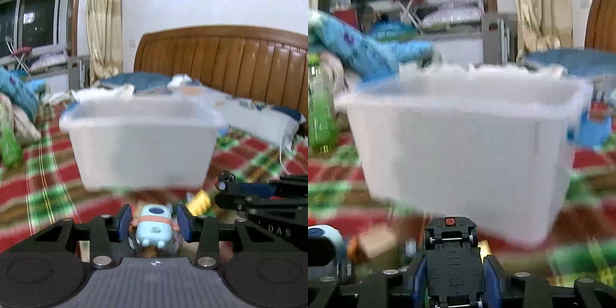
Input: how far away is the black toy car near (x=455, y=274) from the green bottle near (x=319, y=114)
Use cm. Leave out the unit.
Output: 52.3
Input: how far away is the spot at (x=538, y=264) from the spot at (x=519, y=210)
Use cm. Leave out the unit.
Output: 5.3
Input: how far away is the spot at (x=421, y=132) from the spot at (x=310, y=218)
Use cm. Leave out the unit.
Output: 18.8
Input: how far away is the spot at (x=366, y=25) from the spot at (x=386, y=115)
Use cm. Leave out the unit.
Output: 245.9
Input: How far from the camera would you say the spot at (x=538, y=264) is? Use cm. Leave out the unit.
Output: 23.1
